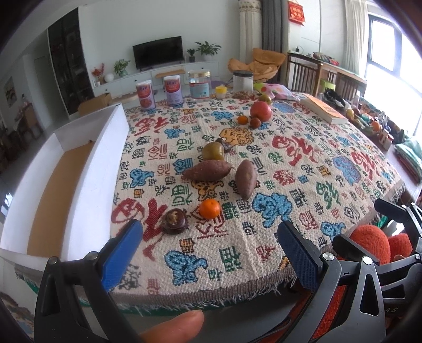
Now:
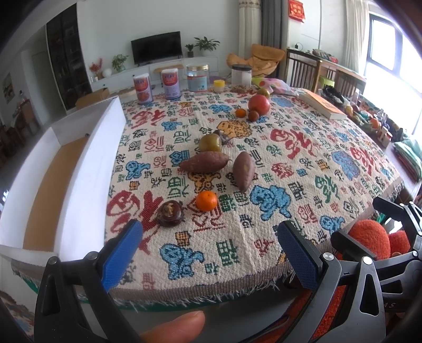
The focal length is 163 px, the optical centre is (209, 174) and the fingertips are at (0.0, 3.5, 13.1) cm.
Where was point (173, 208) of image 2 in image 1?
[177, 216]
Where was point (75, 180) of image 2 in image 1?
[81, 188]
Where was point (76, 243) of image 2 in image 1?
[82, 250]
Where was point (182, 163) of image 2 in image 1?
[185, 171]
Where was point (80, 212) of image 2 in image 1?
[86, 220]
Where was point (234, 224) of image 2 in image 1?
[237, 231]
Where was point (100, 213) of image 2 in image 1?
[105, 220]
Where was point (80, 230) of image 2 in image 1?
[86, 238]
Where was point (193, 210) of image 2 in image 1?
[197, 218]
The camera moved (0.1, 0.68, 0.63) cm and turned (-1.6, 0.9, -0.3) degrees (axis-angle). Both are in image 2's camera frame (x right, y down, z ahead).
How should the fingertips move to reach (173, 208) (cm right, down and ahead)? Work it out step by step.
Match in image 1: (177, 216)
Lens distortion: small
Corrected for the turn = (177, 216) rotated by (1.6, -0.9, 0.3) degrees = (174, 211)
Shift in y = 211 - 208 = 3 px, too small to triangulate
Estimated depth ≈ 23.7 cm
Right of the camera ≈ -5.3 cm
Down from the camera ≈ 5.1 cm
From the fingertips = (right, down, depth) - fingertips = (-5.3, 5.1, 23.7) - (0.0, 3.5, 13.1) = (-5.3, 1.6, 10.6) cm
Between the fingers? no
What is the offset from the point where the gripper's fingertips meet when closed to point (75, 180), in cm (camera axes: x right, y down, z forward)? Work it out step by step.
Match in image 1: (81, 188)
Lens distortion: too large to triangulate
Estimated depth ≈ 17.6 cm
Right of the camera ≈ -19.2 cm
Down from the camera ≈ 0.8 cm
From the fingertips = (right, down, depth) - fingertips = (-19.2, 0.8, 17.6) - (0.0, 3.5, 13.1) = (-19.2, -2.7, 4.5) cm
Between the fingers? no
